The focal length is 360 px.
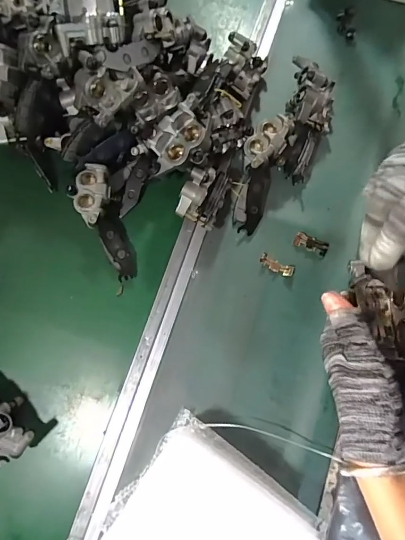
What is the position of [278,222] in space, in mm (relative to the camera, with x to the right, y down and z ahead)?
(119, -74, 561)

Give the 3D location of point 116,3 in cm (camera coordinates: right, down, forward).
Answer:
(-11.9, -36.8, 49.6)

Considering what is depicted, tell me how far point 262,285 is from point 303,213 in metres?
0.132

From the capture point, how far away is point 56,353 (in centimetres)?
52.9

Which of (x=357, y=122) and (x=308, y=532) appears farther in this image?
(x=357, y=122)

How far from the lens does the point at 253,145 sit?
0.555m

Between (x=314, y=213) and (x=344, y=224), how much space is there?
1.97 inches

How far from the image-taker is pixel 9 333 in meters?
0.525

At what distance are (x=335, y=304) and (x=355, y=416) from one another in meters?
0.084

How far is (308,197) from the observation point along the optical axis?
1.850 feet

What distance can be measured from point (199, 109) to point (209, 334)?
32.0cm

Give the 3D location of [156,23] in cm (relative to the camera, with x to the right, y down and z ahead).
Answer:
(-6.3, -34.0, 49.5)

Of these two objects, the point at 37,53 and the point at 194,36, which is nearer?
the point at 37,53

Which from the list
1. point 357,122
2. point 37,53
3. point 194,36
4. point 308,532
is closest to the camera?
point 308,532

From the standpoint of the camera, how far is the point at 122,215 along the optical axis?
0.566 metres

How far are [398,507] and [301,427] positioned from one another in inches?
10.38

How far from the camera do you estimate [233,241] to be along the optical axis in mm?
553

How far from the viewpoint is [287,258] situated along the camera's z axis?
21.65 inches

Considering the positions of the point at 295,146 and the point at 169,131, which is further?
the point at 295,146

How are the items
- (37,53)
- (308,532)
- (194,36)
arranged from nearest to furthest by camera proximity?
(308,532) → (37,53) → (194,36)

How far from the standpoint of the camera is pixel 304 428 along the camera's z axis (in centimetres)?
49.2

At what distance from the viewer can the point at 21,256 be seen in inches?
21.75

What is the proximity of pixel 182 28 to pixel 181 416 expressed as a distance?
1.770 ft
